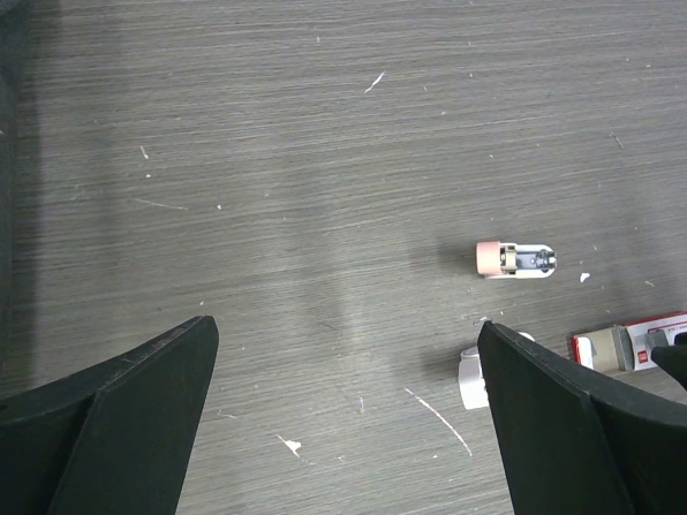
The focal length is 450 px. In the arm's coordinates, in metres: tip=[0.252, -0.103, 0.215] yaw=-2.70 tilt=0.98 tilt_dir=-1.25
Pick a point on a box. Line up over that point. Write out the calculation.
Box: at (623, 346)
Where the gripper would land: (305, 320)
Offset right in the picture ≈ 0.268 m
Offset up in the picture ≈ -0.021 m
Picture right, in the arm's axes = (cos(yaw), sin(yaw)) = (cos(-2.70), sin(-2.70)) = (-0.904, -0.427)
Picture up, in the arm's axes = (-sin(yaw), cos(yaw)) = (0.427, -0.904)
Move = offset right * picture right + offset up * picture up = 0.268 * (-0.904, -0.427) + (-0.021) * (0.427, -0.904) = (-0.251, -0.095) m
Goal = tip + move = (0.252, -0.103) + (-0.251, -0.095) = (0.001, -0.198) m
Length of the move = sqrt((-0.251)^2 + (-0.095)^2) = 0.268 m
Lined up to begin with (within 0.02 m)? 0.268 >= 0.02, so no
